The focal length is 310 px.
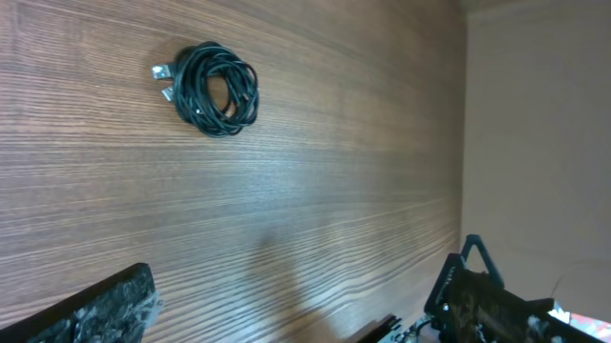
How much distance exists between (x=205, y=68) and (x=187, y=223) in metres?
0.156

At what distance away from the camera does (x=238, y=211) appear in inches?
14.15

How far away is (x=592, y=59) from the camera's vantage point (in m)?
0.687

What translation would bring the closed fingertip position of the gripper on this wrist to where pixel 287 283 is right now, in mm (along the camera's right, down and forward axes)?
(-24, 118, 326)

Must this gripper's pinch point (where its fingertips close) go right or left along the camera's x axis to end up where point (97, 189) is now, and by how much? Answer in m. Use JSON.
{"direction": "left", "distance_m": 0.175}

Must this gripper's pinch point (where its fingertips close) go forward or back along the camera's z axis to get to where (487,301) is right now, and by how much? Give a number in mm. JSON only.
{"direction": "back", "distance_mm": 18}

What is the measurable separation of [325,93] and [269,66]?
10.5 cm

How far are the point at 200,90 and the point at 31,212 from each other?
0.539ft

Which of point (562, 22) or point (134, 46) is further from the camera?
point (562, 22)

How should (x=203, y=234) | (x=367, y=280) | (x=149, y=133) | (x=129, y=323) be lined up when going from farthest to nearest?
(x=367, y=280) > (x=203, y=234) > (x=149, y=133) > (x=129, y=323)

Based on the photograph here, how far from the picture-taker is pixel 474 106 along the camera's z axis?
0.857 m

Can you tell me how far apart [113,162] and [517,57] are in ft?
3.016

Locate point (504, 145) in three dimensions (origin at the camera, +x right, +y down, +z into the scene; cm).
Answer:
(52.7, -7.2, 81.5)

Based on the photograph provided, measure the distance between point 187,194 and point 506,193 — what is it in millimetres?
828

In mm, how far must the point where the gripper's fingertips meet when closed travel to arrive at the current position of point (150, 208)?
244

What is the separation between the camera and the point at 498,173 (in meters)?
0.830

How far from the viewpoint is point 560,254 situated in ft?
2.472

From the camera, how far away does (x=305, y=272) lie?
445 mm

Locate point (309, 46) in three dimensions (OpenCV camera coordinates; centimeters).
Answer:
(0.5, -17.5, 42.9)

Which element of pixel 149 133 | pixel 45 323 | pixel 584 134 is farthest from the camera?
pixel 584 134

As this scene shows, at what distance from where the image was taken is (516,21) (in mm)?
776

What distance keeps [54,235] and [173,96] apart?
0.152 metres

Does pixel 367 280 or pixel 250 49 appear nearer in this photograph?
pixel 250 49

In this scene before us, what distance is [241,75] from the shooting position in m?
0.321

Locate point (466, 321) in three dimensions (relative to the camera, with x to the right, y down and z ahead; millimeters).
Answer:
(45, 42, 87)

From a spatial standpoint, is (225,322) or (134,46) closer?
(134,46)

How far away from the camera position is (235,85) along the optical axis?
32.2 centimetres
